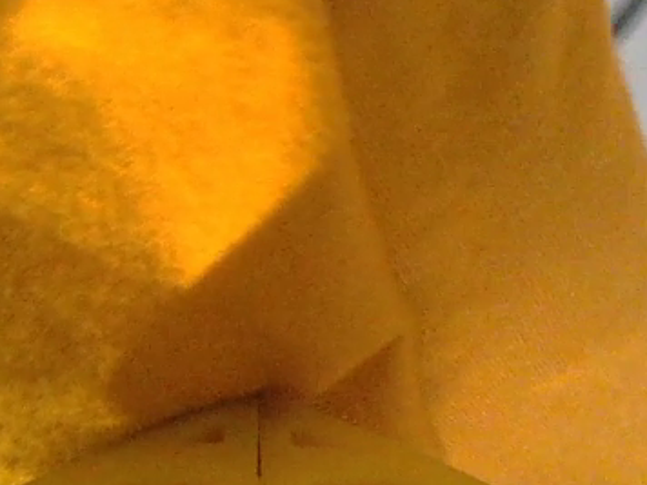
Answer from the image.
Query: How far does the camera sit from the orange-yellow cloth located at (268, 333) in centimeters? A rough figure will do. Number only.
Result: 9
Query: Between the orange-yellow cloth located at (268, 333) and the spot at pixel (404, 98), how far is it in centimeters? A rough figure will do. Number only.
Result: 4
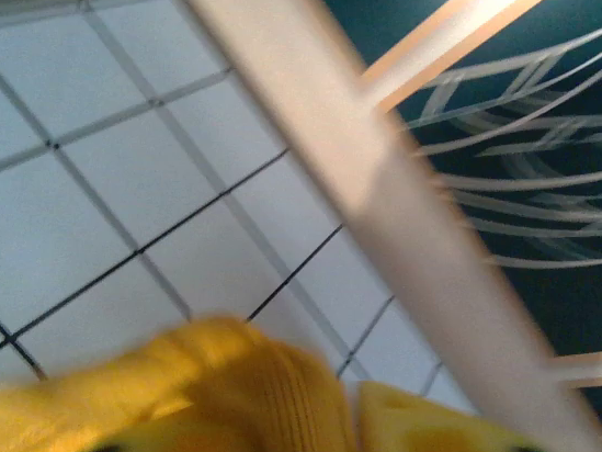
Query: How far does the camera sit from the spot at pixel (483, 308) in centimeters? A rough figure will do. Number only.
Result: 45
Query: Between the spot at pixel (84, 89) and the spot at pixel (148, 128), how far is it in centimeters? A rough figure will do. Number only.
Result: 5
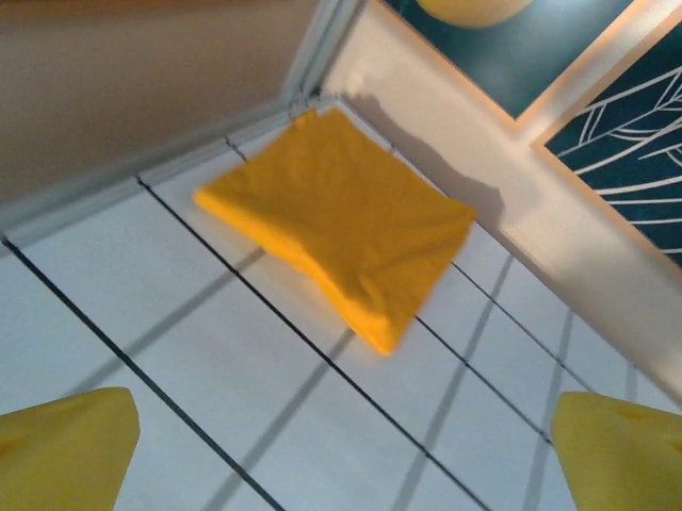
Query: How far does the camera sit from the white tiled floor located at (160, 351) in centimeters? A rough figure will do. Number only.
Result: 27
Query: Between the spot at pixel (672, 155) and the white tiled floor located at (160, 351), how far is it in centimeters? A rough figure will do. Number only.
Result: 49
